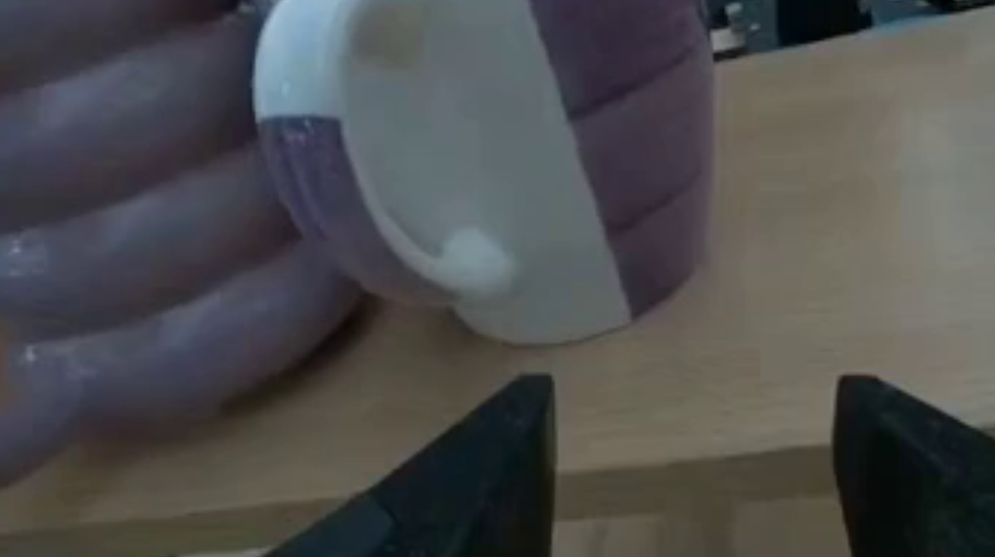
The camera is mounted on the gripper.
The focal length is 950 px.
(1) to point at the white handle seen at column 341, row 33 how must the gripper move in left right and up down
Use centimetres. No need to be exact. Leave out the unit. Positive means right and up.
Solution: -5, 4
